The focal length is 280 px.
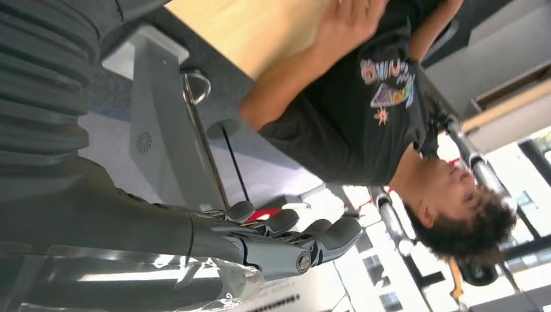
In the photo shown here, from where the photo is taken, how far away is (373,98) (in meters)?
0.660

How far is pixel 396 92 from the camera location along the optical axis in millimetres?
666

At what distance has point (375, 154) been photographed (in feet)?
2.168

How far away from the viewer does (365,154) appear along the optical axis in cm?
65.8

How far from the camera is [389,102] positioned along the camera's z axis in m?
0.663

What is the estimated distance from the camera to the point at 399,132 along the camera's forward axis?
2.179 ft

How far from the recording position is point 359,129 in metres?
0.657
